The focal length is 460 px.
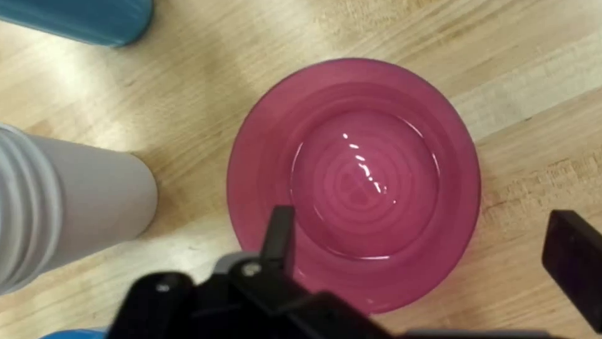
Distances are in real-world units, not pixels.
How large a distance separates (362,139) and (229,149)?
0.267 feet

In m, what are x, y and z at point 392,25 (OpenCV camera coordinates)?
(0.050, -0.079, 0.248)

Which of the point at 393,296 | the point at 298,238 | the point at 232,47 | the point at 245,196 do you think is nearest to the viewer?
the point at 393,296

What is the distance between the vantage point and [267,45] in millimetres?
271

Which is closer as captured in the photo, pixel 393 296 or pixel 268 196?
pixel 393 296

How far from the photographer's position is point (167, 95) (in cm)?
29.0

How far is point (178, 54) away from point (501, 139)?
0.195 meters

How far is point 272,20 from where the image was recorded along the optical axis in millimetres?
270

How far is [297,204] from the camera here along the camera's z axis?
10.21 inches

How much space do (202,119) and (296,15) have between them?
3.25 inches

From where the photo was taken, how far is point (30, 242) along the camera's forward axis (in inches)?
7.69

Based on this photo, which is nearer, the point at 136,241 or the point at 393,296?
the point at 393,296

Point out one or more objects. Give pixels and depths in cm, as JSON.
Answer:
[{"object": "purple bowl", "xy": [356, 179], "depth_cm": 24.9}]

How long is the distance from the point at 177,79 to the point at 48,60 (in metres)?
0.096

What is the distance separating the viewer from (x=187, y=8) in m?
0.288

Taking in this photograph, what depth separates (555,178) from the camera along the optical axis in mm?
221

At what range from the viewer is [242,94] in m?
0.274

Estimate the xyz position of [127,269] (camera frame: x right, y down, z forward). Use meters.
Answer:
(-0.108, 0.063, 0.295)
